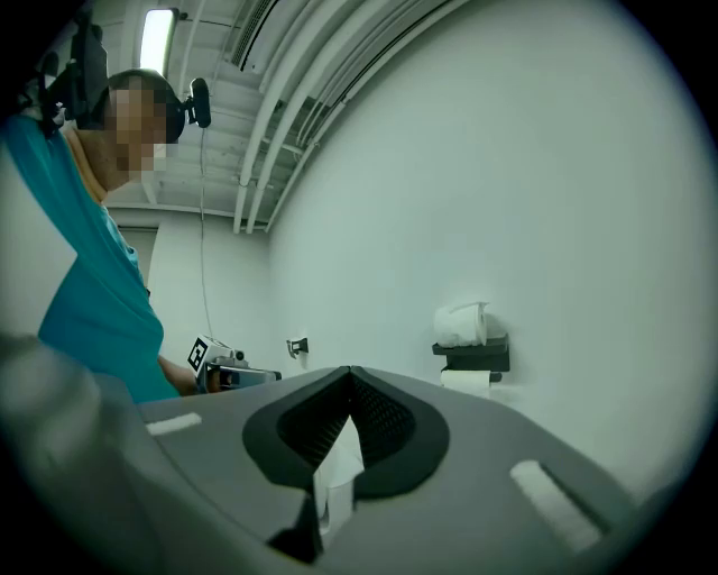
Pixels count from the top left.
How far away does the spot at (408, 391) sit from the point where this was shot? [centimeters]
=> The spot at (408, 391) sits about 8 centimeters away.
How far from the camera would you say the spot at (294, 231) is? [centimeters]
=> Maybe 140 centimeters.
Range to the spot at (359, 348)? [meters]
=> The spot at (359, 348) sits about 0.72 meters away.
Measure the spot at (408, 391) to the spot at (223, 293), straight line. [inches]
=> Best guess: 93 inches.
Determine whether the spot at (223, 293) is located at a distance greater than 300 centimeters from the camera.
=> nope
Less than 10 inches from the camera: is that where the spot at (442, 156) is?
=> nope
